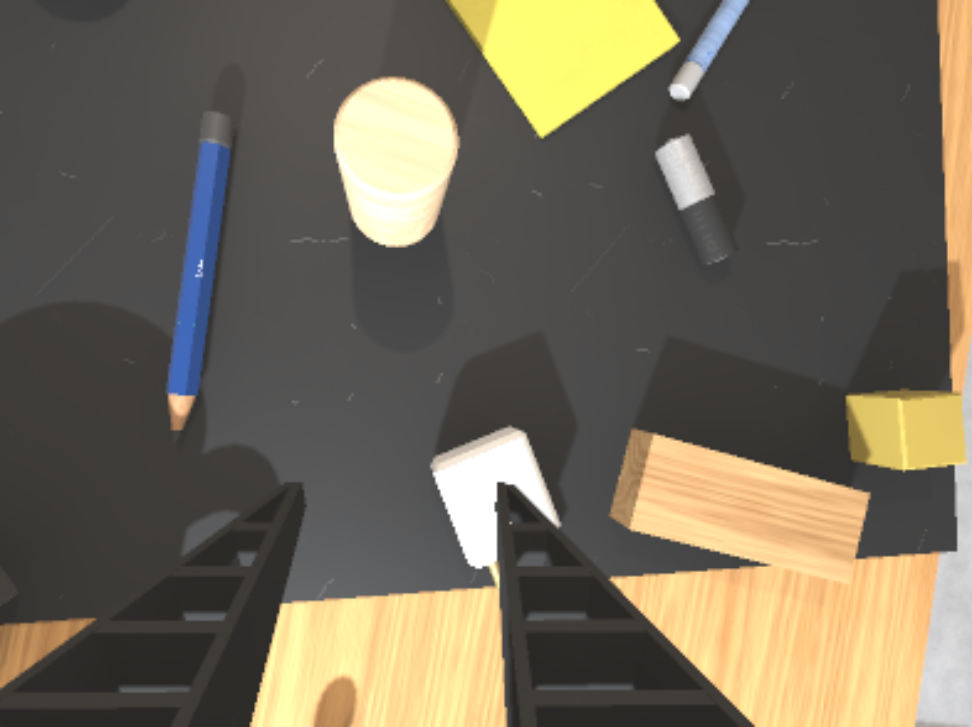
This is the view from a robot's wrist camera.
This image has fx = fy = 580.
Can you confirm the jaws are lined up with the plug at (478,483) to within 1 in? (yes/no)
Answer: no
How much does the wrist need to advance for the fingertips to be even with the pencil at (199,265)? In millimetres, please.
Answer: 121 mm
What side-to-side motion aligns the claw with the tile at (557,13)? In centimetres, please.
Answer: 4.9 cm to the right
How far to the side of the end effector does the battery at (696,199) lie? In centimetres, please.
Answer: 10.2 cm to the right
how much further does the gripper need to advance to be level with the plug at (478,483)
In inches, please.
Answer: 3.3 in
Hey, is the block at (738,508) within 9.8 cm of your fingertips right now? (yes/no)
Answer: no
